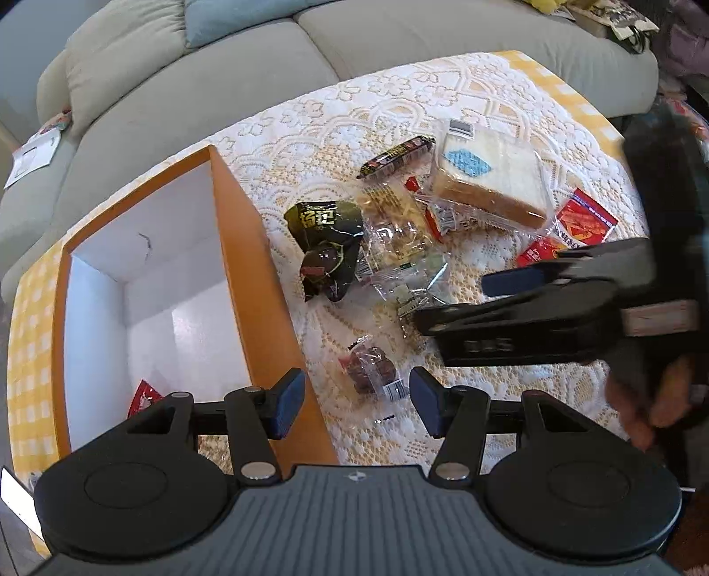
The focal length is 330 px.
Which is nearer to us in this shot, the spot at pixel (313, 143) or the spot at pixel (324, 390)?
the spot at pixel (324, 390)
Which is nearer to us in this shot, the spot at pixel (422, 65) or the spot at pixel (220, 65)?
the spot at pixel (422, 65)
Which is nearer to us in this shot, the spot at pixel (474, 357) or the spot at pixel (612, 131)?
the spot at pixel (474, 357)
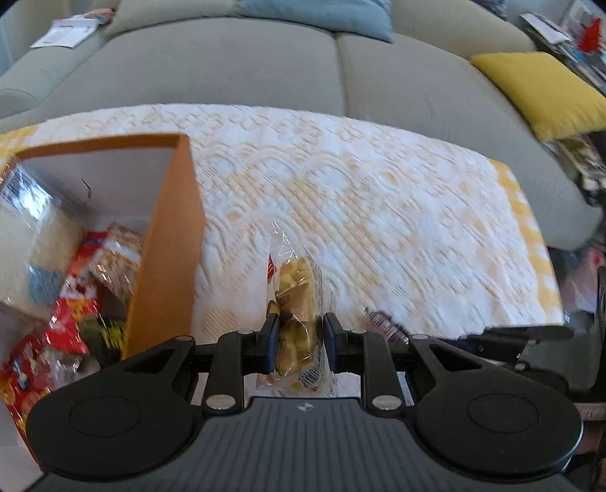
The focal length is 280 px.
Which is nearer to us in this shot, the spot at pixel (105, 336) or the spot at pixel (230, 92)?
the spot at pixel (105, 336)
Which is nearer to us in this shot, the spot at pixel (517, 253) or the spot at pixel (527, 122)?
the spot at pixel (517, 253)
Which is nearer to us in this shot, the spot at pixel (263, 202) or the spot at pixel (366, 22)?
the spot at pixel (263, 202)
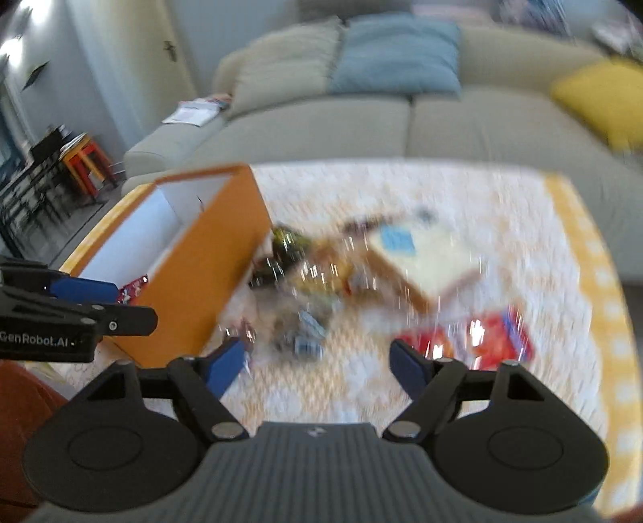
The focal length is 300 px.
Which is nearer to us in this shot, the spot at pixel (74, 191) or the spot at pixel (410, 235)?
the spot at pixel (410, 235)
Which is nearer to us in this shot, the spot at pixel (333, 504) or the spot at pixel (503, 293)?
the spot at pixel (333, 504)
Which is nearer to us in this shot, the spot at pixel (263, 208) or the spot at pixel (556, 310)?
the spot at pixel (556, 310)
